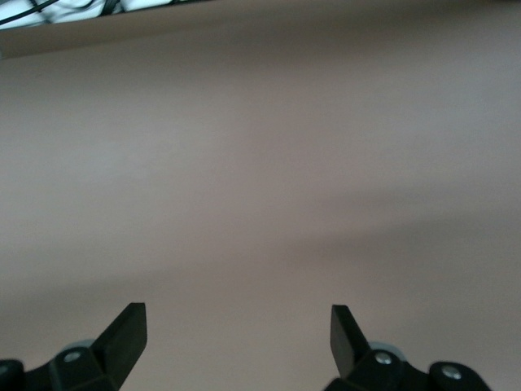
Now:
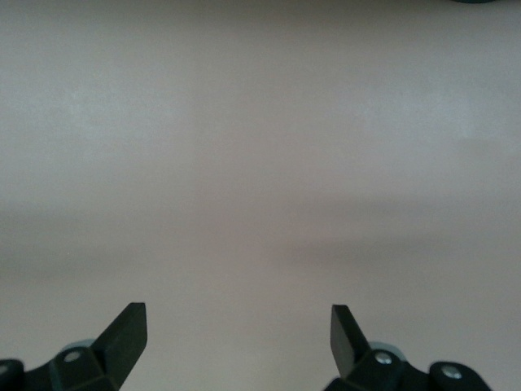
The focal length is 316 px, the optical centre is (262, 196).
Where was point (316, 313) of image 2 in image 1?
[412, 347]
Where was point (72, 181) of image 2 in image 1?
[149, 241]
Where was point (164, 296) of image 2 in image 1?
[250, 345]
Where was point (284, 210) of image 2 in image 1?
[364, 242]
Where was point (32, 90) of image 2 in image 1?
[104, 159]
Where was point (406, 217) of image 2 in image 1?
[499, 232]
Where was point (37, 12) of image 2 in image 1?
[103, 87]
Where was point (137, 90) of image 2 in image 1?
[202, 144]
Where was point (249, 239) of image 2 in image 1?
[331, 277]
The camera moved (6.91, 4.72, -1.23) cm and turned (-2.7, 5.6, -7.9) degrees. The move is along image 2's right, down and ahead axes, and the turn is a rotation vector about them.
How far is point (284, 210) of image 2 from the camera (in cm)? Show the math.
Match in image 1: (364, 242)
Lens distortion: small
Without the rotation = (364, 242) rotated by (2.7, -5.6, 7.9) degrees = (324, 237)
Parallax in x = 324 - 284 = 40 px
Pixels from centre = 324 - 262 = 62 px
Depth = (focal length * move right - pixels from centre * move ahead) / parallax = (316 * 6.91 - 62 * (-1.23)) / 40 = (2183.56 - (-76.26)) / 40 = 2259.82 / 40 = 56.5 cm
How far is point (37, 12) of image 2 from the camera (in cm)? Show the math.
Match in image 1: (103, 87)
Lens distortion: small
Without the rotation = (103, 87) rotated by (2.7, -5.6, 7.9) degrees = (78, 39)
Parallax in x = 78 - 37 = 41 px
Pixels from centre = 78 - 262 = -184 px
Depth = (focal length * move right - pixels from centre * move ahead) / parallax = (316 * 6.91 - (-184) * (-1.23)) / 41 = (2183.56 - 226.32) / 41 = 1957.24 / 41 = 47.7 cm
